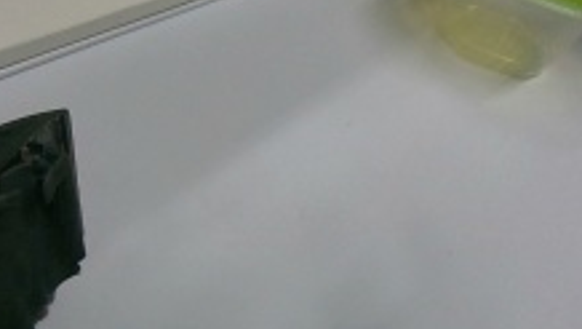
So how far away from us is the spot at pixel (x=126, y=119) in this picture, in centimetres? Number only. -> 24.0
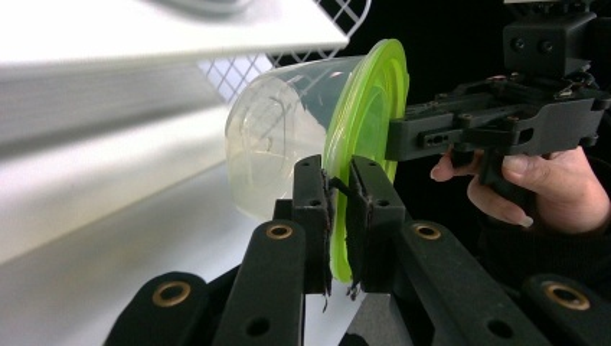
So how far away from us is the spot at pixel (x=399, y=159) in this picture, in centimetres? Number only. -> 17.8
